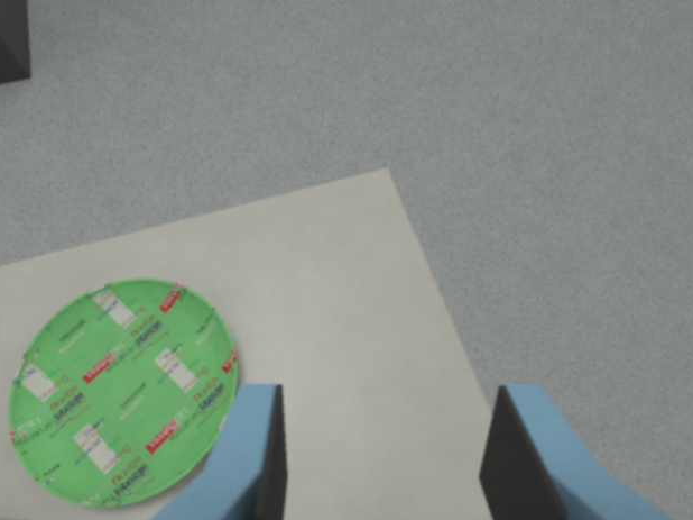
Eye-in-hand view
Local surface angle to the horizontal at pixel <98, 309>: 30 deg
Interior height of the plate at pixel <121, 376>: 11 mm
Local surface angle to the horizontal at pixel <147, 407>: 0 deg
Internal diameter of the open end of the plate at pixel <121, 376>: 132 mm
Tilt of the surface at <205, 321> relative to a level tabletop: 33 deg
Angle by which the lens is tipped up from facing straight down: 25 deg
